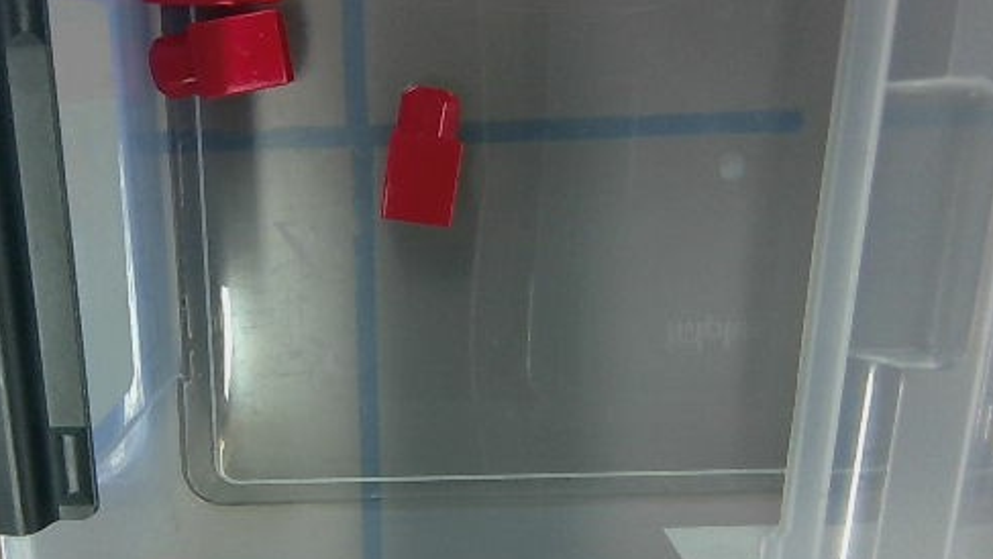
Any idea how wide the red block is? Answer: 0.032 m
Tell me how long the red block is, end to end. Answer: 0.059 m
How far from the camera would you say the red block is? Answer: 0.412 m
